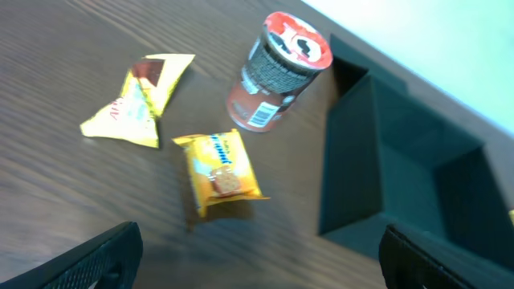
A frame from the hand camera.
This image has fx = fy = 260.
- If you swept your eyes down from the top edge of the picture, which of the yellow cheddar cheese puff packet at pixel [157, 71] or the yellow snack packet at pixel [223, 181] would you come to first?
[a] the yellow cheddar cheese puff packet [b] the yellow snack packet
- a
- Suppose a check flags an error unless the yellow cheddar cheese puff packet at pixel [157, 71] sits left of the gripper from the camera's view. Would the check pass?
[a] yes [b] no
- a
